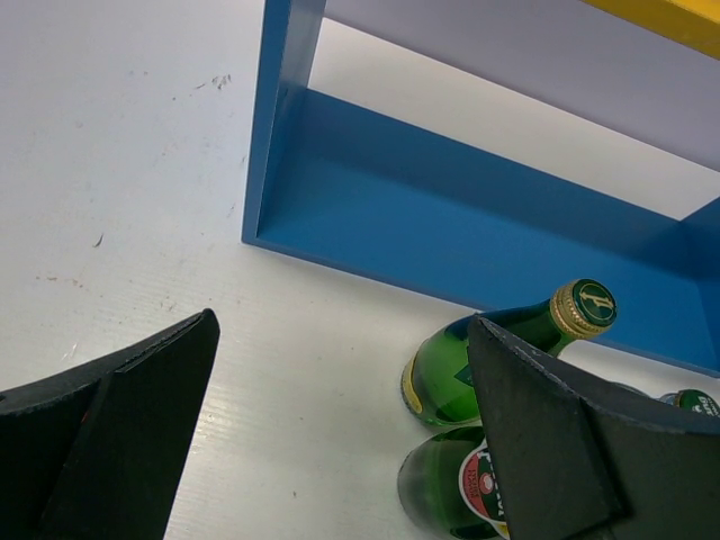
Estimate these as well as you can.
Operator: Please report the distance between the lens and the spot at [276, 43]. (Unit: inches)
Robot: 8.6in.
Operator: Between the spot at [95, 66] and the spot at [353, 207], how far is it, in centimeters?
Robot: 28.3cm.
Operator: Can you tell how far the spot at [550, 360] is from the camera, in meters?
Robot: 0.104m.
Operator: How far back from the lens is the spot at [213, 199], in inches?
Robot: 15.3in.
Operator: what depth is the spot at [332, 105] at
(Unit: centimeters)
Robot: 47.1cm.
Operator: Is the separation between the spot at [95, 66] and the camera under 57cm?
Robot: Yes.
